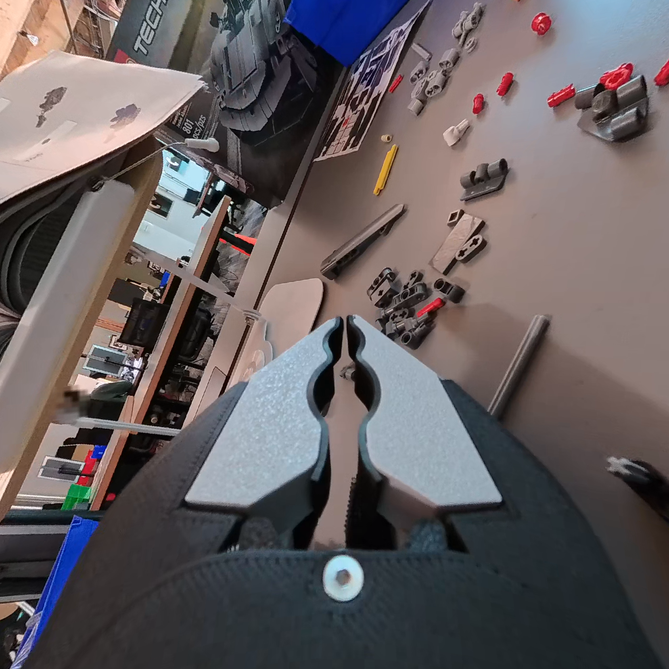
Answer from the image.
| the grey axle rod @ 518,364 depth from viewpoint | 120mm |
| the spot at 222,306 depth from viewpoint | 4810mm |
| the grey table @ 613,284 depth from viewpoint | 109mm |
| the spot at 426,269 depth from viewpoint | 193mm |
